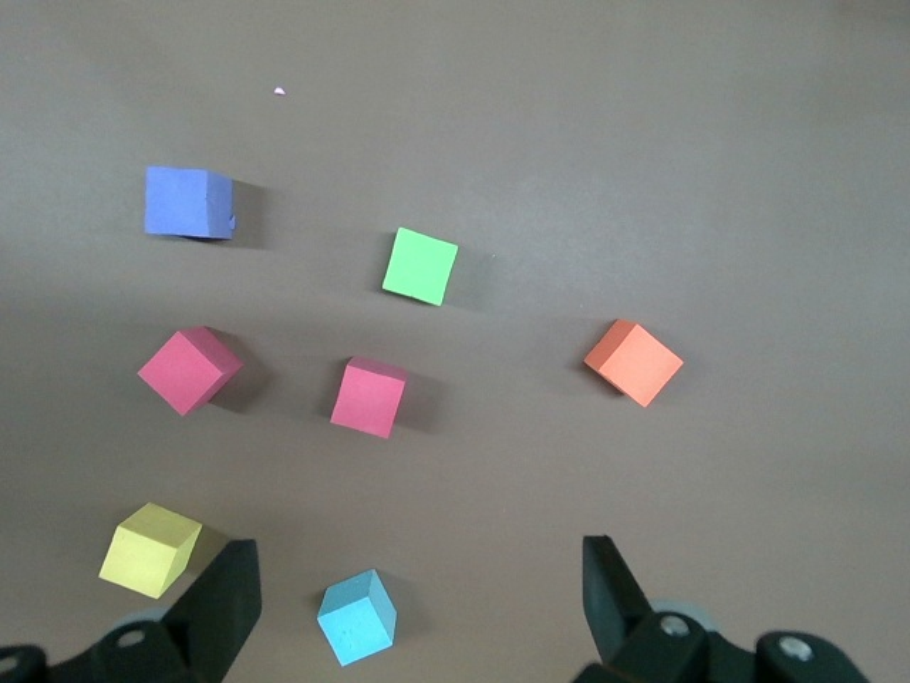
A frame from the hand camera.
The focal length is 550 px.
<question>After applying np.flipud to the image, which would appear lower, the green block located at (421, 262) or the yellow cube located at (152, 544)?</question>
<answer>The green block</answer>
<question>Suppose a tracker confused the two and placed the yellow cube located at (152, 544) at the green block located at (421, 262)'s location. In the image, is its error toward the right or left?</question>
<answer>Right</answer>
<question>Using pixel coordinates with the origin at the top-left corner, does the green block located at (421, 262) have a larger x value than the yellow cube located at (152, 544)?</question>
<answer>Yes</answer>
